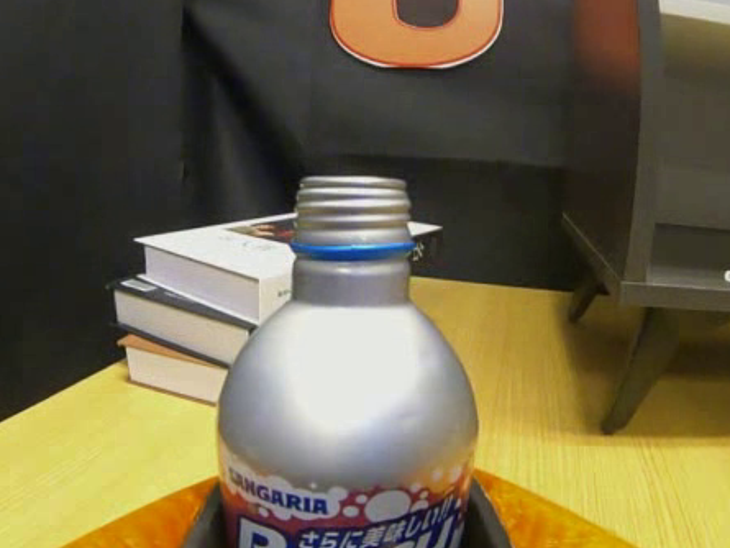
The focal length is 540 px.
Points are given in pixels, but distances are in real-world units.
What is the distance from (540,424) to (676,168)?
34.1cm

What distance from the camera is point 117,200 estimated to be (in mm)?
708

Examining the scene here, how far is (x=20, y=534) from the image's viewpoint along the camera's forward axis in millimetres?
202

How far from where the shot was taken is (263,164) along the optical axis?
79.3cm

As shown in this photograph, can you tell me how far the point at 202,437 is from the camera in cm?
33.0

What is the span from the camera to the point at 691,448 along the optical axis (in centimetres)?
30.6

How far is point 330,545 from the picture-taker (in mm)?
92

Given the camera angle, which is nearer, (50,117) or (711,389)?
(711,389)

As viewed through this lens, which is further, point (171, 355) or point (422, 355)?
point (171, 355)

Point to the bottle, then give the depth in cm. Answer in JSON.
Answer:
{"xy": [346, 481], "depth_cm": 9.0}

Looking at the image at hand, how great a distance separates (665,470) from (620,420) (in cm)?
6.1

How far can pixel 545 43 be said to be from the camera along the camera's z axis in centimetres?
62.6

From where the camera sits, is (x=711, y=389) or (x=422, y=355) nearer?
(x=422, y=355)

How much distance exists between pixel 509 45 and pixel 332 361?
69.0cm

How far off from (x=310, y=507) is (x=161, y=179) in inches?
29.68

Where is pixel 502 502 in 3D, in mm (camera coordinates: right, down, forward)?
(35, 67, 119)

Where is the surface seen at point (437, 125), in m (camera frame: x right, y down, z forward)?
(0.100, -0.231, 0.689)

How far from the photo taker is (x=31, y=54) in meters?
0.562
